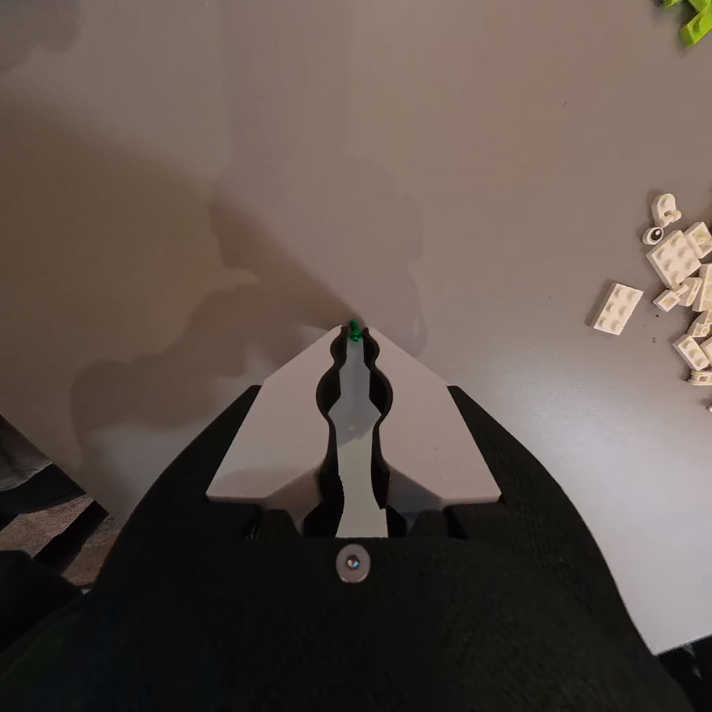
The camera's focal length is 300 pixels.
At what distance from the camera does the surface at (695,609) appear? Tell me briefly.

0.244m from the camera.

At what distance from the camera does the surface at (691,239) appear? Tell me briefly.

0.144m from the camera.

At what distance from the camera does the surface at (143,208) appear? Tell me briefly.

0.132m from the camera.

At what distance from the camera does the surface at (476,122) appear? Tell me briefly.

0.128m from the camera.

